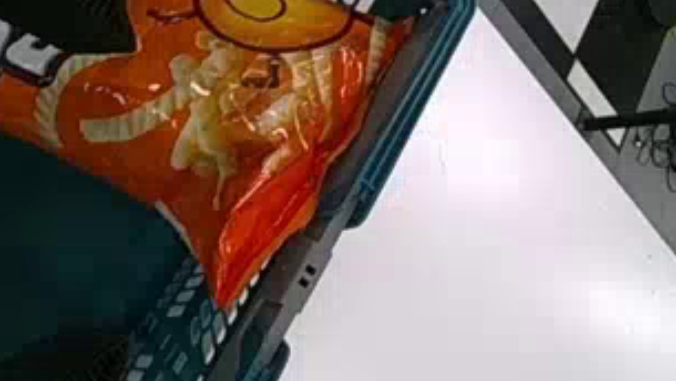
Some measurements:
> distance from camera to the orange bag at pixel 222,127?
About 17.2cm
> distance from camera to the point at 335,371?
About 37.3cm
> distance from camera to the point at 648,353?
About 61.2cm
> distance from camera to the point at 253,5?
About 19.3cm
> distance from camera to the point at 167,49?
About 18.1cm
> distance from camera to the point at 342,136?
About 18.8cm
